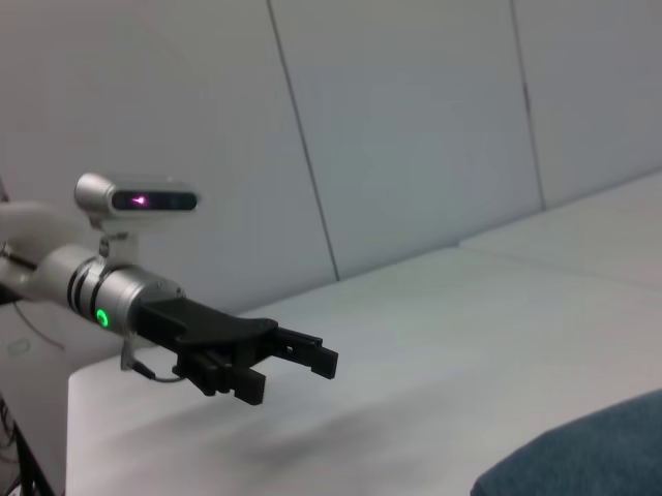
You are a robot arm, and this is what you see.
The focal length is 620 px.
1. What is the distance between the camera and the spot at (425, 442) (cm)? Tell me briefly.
It's 46 centimeters away.
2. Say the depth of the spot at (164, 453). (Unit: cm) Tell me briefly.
Estimated at 54 centimeters.
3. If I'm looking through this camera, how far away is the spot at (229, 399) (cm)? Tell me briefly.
Around 62 centimeters.
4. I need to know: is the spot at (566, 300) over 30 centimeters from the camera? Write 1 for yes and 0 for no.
1
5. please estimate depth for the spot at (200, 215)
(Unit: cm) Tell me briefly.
Approximately 87 centimeters.
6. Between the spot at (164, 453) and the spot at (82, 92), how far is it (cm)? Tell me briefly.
It comes to 48 centimeters.
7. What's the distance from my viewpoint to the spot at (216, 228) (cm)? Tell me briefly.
Roughly 88 centimeters.
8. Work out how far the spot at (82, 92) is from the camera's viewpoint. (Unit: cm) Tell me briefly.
I'd estimate 79 centimeters.
